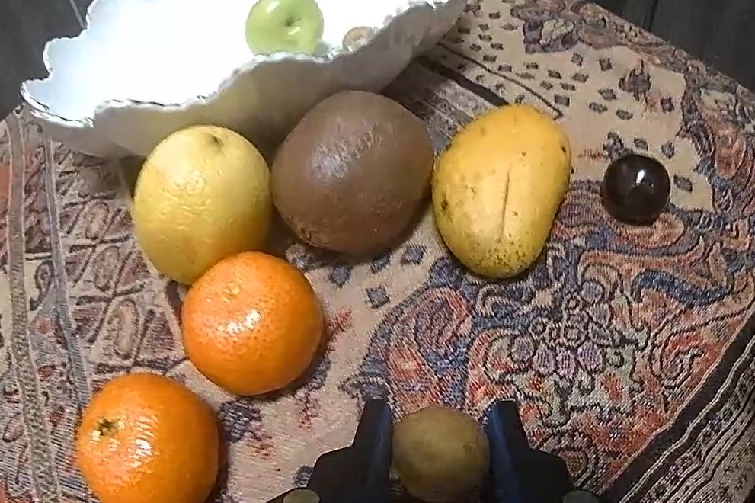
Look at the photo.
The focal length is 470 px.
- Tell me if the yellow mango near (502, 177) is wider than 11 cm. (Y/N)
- N.
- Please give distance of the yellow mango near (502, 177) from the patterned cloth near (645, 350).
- 7.8 cm.
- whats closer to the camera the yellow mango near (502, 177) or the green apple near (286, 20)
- The yellow mango.
